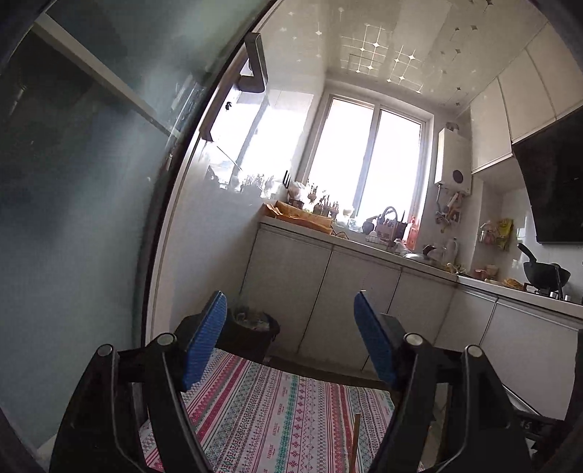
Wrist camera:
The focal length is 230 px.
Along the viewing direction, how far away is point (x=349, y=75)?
Approximately 1.69 meters.
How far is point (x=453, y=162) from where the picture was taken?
Approximately 1.43 meters.
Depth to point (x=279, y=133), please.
Approximately 1.02 meters.
